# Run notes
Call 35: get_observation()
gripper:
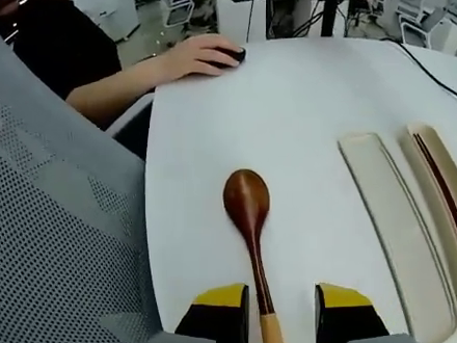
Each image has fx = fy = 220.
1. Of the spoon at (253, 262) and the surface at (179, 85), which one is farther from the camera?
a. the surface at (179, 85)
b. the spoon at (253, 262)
a
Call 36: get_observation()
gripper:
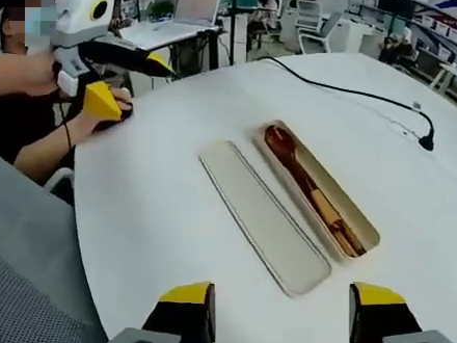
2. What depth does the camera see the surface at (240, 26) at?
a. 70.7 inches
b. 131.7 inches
a
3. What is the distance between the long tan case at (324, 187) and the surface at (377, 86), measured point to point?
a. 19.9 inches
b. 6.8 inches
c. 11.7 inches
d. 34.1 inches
a
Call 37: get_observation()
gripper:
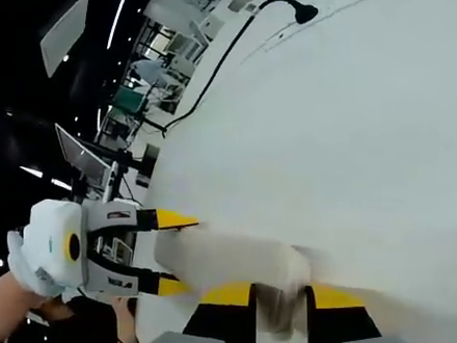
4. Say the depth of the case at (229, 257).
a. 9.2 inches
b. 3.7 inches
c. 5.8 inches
c
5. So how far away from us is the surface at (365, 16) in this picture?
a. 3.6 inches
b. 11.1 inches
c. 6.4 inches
c
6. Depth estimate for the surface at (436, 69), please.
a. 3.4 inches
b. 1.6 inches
a
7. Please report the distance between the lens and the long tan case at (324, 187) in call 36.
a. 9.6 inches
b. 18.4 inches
a
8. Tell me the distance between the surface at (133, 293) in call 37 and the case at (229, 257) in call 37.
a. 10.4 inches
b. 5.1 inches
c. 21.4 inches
b
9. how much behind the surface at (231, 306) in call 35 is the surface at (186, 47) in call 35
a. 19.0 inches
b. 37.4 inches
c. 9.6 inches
c
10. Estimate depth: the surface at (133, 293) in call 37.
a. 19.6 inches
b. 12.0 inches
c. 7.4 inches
c
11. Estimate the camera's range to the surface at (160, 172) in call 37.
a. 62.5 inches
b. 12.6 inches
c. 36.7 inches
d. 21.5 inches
d
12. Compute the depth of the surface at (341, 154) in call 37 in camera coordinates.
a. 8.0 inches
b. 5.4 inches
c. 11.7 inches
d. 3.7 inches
b
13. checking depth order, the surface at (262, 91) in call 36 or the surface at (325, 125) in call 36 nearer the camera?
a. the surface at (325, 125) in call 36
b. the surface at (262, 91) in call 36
a
